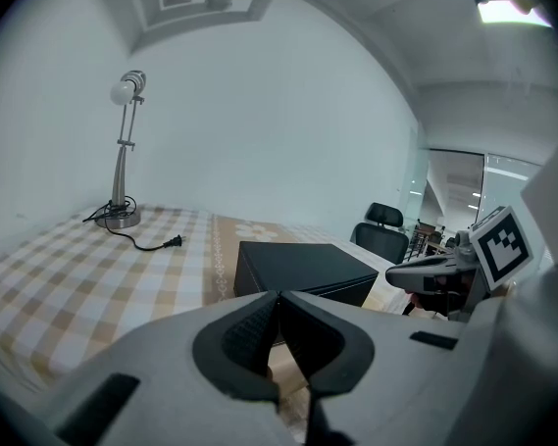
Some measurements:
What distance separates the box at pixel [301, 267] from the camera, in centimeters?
About 18.5 centimeters
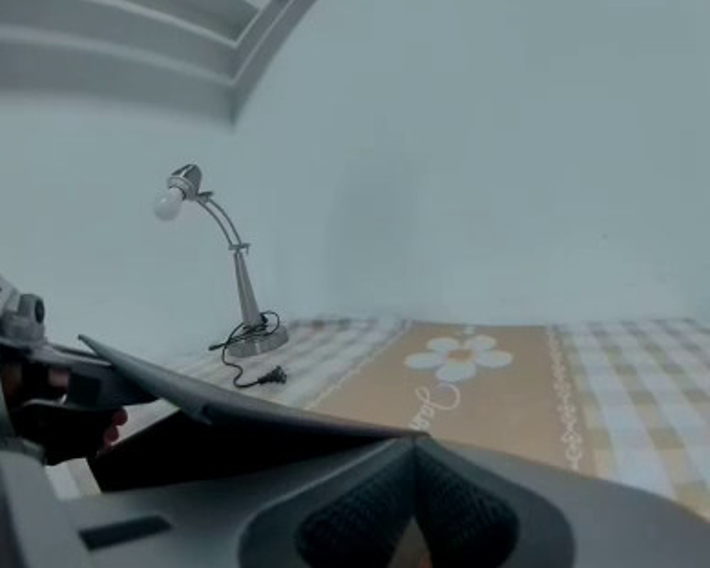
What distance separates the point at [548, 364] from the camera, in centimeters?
About 32.0 centimeters
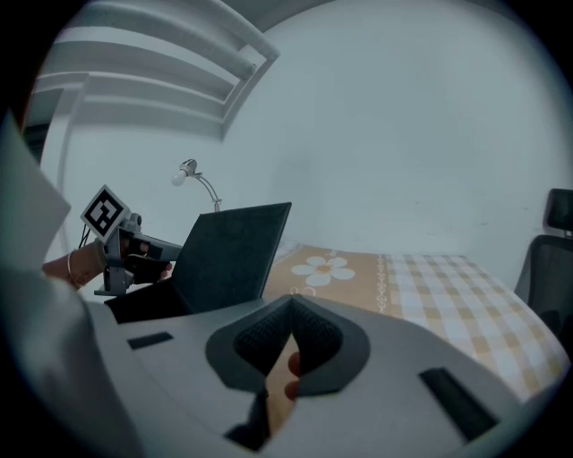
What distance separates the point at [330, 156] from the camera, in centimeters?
About 46.0 centimeters
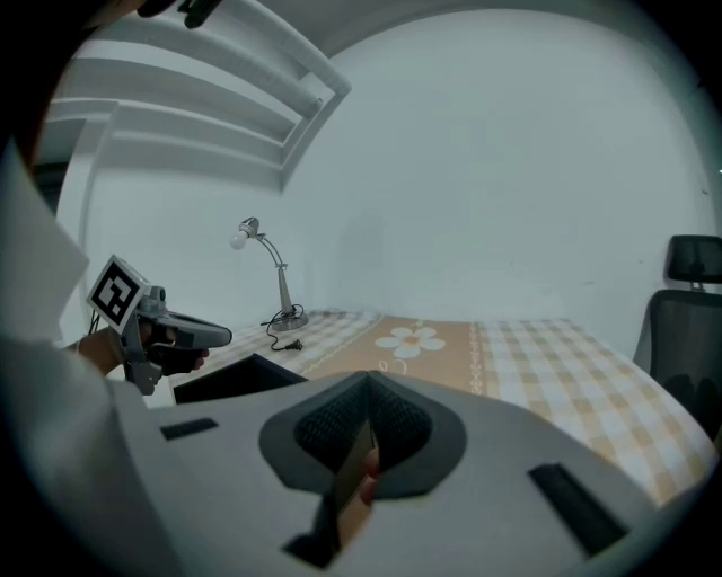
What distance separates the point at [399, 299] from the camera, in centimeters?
About 60.4 centimeters
